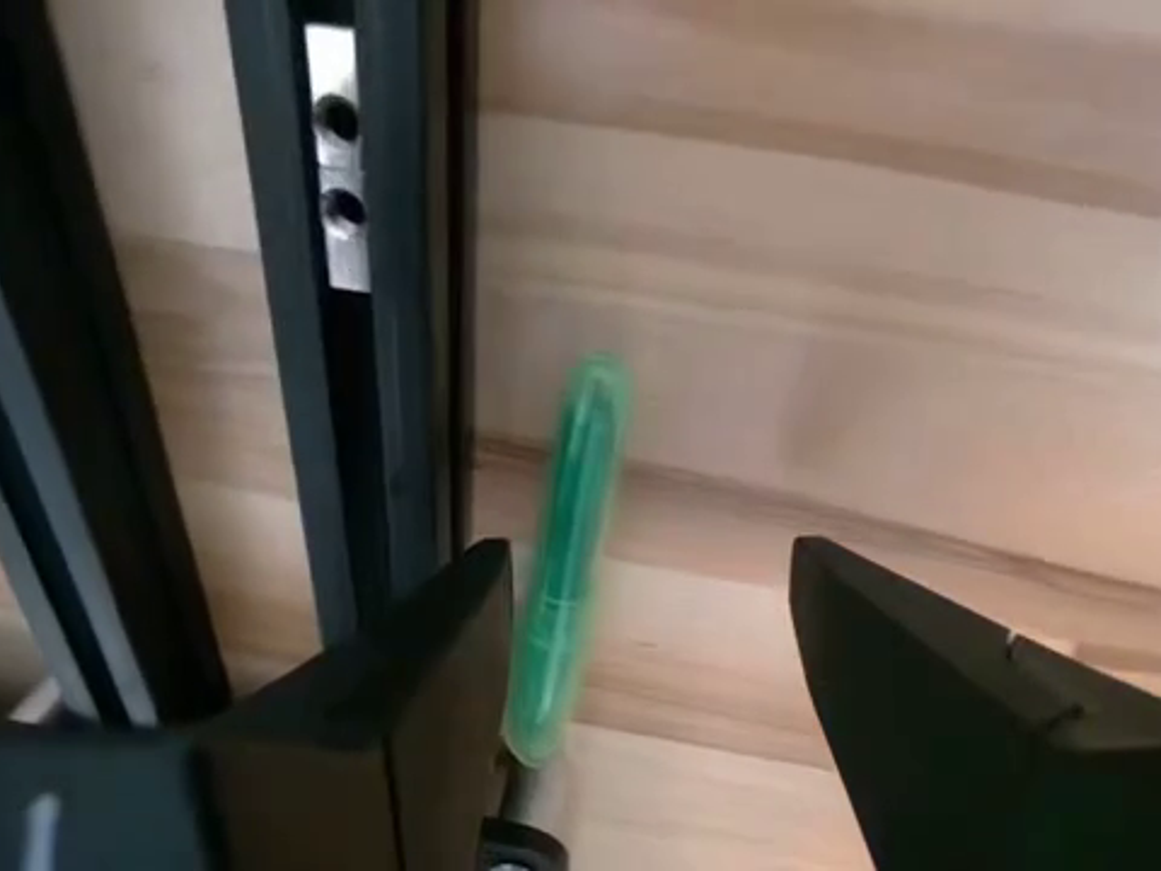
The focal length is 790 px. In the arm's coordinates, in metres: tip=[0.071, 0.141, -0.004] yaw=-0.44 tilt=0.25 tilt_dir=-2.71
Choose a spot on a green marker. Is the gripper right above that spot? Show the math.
Green marker: at (559, 562)
Going straight down, the gripper lands at: (669, 505)
Gap right in the image ≈ -0.016 m
Gap up in the image ≈ -0.006 m
Image right, in the arm's axes = (cos(yaw), sin(yaw)) = (cos(-0.44), sin(-0.44)) = (0.905, -0.426)
Image up, in the arm's axes = (-sin(yaw), cos(yaw)) = (0.426, 0.905)
Move = gap right × image right + gap up × image up = -0.016 × (0.905, -0.426) + (-0.006) × (0.426, 0.905) = (-0.017, 0.001) m
Goal = tip + move = (0.071, 0.141) + (-0.017, 0.001) = (0.054, 0.142) m
Distance to move = √((-0.017)² + 0.001²) = 0.017 m
Lined up (within 0.02 m)? 0.017 < 0.02, so yes
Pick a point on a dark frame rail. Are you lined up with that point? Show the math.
Dark frame rail: at (373, 339)
Going straight down, the gripper lands at: (669, 505)
Gap right in the image ≈ -0.037 m
Gap up in the image ≈ 0.034 m
Image right, in the arm's axes = (cos(yaw), sin(yaw)) = (cos(-0.44), sin(-0.44)) = (0.905, -0.426)
Image up, in the arm's axes = (-sin(yaw), cos(yaw)) = (0.426, 0.905)
Move = gap right × image right + gap up × image up = -0.037 × (0.905, -0.426) + 0.034 × (0.426, 0.905) = (-0.019, 0.047) m
Goal = tip + move = (0.071, 0.141) + (-0.019, 0.047) = (0.052, 0.188) m
Distance to move = √((-0.019)² + 0.047²) = 0.051 m
Lined up (within 0.02 m)? 0.051 ≥ 0.02, so no
